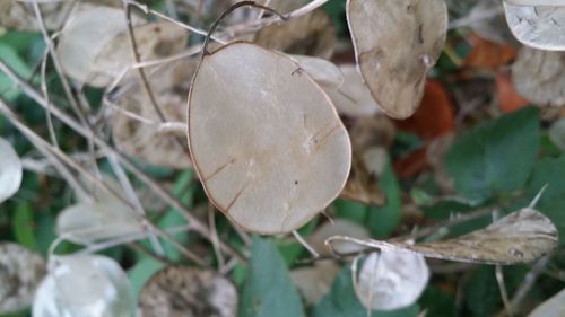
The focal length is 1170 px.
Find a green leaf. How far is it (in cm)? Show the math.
Location: (495, 155)
Opposite edges: (455, 187), (538, 120)
Size in the image = √((538 − 455)² + (187 − 120)²) = 107 px
Actual size ≈ 3.1 cm
Distance from the camera = focal length × actual size / size in the image = 1170 × 3.1 / 107 = 33.9 cm
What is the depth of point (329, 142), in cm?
25.4
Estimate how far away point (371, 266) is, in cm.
30.6
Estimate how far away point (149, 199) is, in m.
0.379
